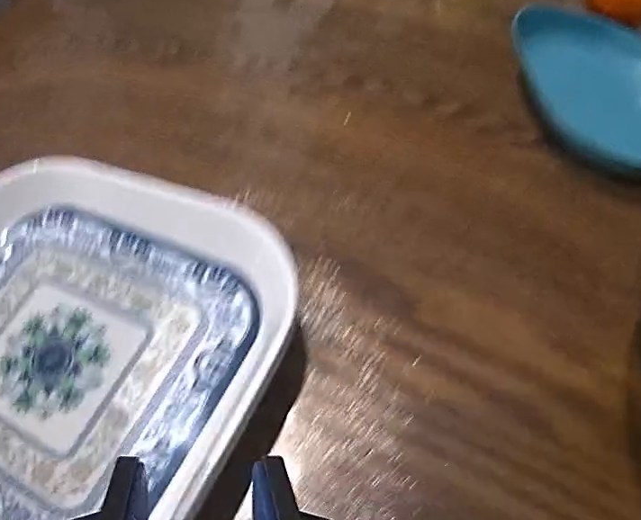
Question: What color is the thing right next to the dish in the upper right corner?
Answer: The thing peeking in next to that dish is orange.

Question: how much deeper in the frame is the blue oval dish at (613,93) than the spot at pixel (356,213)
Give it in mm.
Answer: Roughly 63 mm.

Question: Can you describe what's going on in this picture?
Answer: A patterned white dish with rounded corners sits at the lower left, and part of a plain blue dish shows at the upper right with a bit of something orange beside it. Two dark gripper tips poke in at the bottom edge. The picture is a little blurry, and light glints off the brown surface.

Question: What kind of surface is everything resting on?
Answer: It looks like a brown wooden tabletop with visible grain.

